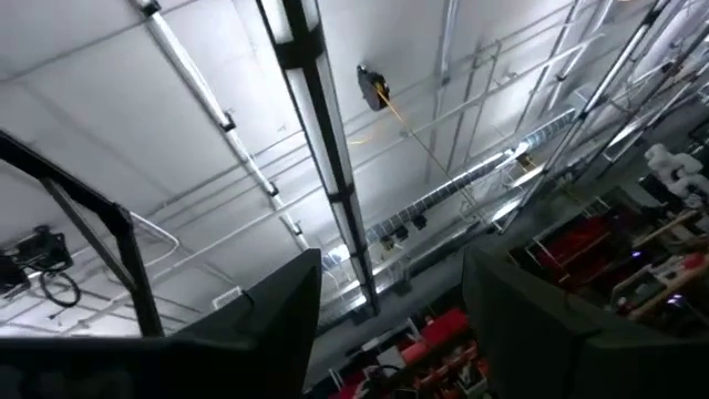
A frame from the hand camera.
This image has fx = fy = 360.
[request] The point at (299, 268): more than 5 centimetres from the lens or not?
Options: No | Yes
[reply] Yes
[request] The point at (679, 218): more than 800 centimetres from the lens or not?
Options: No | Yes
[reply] No
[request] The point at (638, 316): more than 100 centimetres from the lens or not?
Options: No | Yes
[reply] Yes
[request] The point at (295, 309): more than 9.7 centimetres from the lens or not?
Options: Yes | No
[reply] No
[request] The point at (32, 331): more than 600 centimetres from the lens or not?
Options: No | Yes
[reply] No
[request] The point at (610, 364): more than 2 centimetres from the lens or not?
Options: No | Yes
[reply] Yes
